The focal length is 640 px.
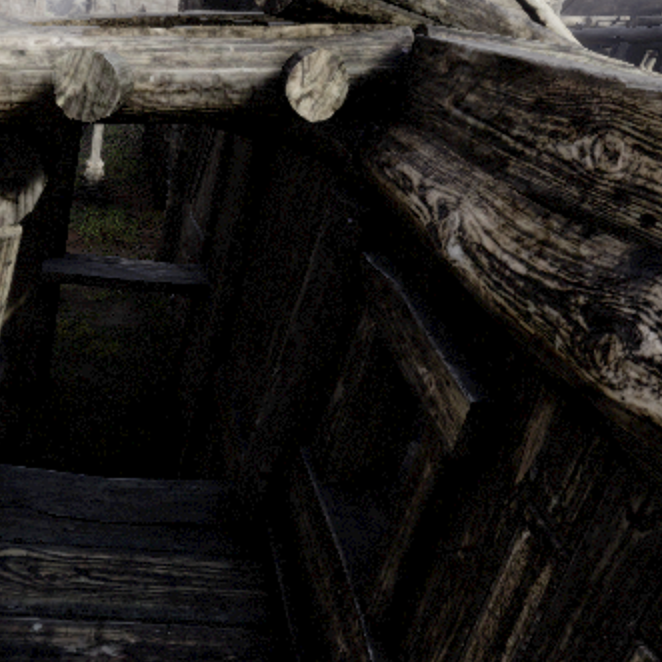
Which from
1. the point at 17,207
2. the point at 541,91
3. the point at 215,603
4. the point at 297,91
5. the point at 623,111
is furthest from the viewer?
the point at 215,603

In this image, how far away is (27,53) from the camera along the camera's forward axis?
9.45 feet

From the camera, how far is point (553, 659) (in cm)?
182

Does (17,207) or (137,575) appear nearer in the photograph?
(17,207)

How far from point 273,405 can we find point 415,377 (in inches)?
62.1

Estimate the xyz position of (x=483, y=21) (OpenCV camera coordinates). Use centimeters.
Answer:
(97, -205, 438)

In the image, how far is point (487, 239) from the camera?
7.15 feet

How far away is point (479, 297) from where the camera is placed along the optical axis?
2247 millimetres

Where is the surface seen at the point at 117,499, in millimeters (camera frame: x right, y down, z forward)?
(-1446, 1121, 4143)

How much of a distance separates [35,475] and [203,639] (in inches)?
64.8

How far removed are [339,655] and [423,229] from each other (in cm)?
181

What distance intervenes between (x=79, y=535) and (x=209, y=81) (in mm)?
2761

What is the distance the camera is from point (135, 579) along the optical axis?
361cm

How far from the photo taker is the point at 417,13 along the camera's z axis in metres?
3.79

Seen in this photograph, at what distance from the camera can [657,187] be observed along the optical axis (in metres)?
1.69

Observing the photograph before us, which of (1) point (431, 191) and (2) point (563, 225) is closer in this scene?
(2) point (563, 225)

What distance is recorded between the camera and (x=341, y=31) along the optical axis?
11.1 ft

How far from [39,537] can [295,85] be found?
2.96m

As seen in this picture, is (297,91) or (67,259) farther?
(67,259)

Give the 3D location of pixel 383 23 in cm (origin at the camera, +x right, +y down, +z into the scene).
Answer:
(27, -177, 370)

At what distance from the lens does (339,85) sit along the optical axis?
309 cm

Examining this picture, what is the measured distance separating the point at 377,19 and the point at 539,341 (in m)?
2.52

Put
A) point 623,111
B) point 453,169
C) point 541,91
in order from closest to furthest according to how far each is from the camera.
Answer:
point 623,111
point 541,91
point 453,169
